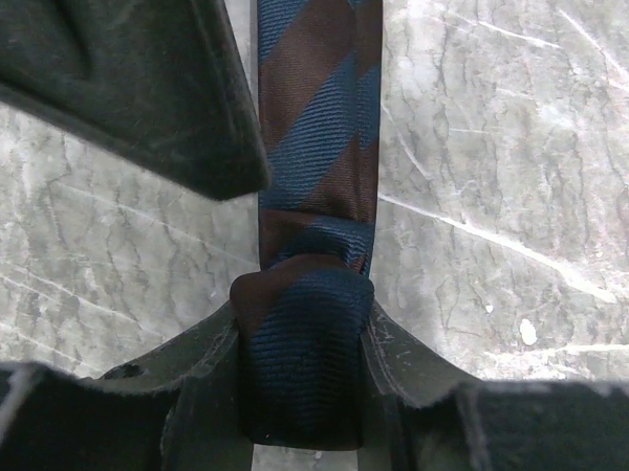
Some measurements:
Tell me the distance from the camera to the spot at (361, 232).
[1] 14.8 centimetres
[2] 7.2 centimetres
1
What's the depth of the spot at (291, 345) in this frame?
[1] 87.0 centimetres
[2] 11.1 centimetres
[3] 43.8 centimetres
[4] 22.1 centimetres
2
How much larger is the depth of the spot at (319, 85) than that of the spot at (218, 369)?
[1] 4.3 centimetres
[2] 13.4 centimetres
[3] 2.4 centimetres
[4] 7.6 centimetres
4
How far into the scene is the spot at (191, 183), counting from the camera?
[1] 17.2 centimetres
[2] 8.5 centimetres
2
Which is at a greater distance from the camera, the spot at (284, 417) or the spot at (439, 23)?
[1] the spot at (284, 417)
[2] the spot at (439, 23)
2
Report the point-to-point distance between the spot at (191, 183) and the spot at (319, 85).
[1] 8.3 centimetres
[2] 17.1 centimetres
1
